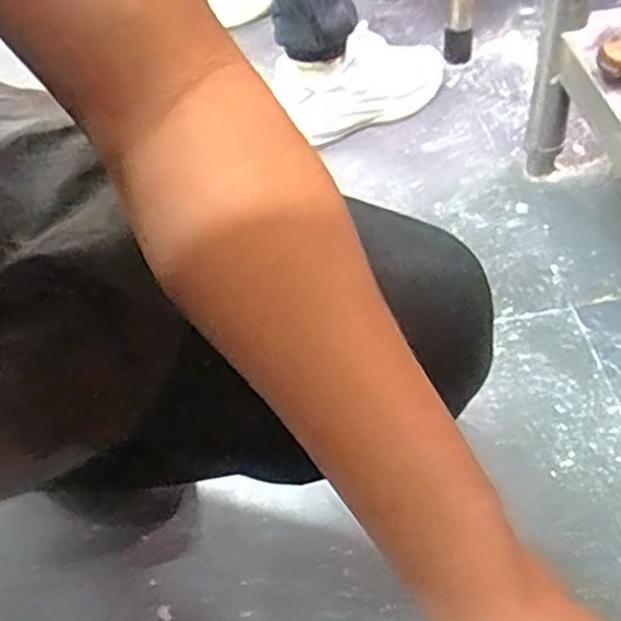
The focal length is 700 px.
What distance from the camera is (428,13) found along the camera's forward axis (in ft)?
4.054

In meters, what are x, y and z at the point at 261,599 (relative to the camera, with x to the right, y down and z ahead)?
(-0.043, 0.253, 0.586)

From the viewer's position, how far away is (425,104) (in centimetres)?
106.6

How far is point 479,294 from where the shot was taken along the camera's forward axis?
0.390m

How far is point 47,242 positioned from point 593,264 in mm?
637

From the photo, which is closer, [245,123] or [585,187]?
[245,123]

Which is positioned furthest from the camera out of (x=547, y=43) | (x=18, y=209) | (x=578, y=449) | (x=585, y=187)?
(x=585, y=187)

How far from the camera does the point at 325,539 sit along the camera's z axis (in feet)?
1.990

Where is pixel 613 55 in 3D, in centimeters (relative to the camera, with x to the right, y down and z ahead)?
(29.6, -24.3, 72.5)

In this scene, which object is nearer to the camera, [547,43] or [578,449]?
[578,449]

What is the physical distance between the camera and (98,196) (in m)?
0.392

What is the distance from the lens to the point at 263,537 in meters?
0.622

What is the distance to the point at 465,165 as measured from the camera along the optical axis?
3.228 feet

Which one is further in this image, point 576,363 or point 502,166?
point 502,166

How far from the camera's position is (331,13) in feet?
3.115

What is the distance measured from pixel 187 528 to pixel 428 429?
1.427ft

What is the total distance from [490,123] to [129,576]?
77.7 cm

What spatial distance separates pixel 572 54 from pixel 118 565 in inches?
26.95

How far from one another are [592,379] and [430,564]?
53.4 cm

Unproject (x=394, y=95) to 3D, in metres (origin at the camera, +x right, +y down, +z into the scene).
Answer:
(0.116, -0.286, 1.021)

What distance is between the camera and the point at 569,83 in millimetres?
798

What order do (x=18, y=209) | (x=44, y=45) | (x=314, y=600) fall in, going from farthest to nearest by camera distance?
(x=314, y=600) > (x=18, y=209) > (x=44, y=45)

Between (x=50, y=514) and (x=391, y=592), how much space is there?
12.77 inches
